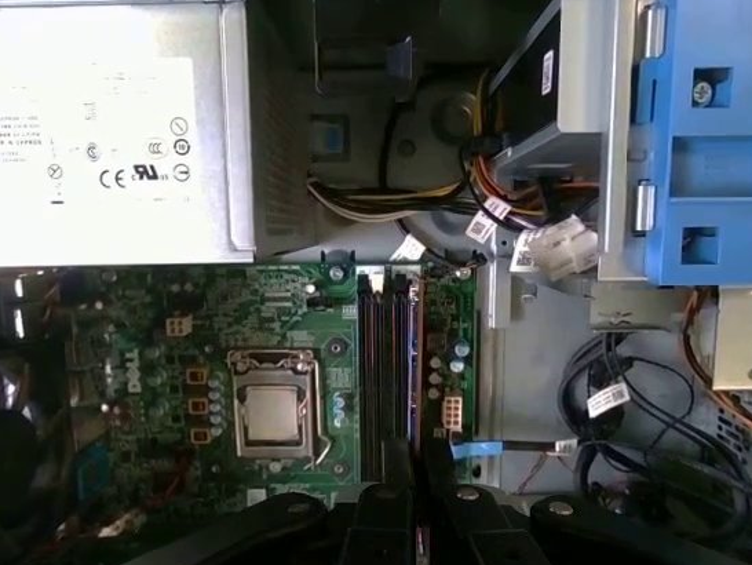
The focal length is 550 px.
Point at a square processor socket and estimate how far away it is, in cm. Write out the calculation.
Position in the image: (277, 390)
Opposite edges: (272, 350), (284, 457)
Apparent size = √((284 - 272)² + (457 - 350)²) = 108 px
Actual size ≈ 6.5 cm
Depth = focal length × actual size / apparent size = 550 × 6.5 / 108 = 33.1 cm
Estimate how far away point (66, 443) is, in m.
0.276
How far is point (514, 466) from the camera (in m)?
0.345
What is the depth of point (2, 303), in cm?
25.8
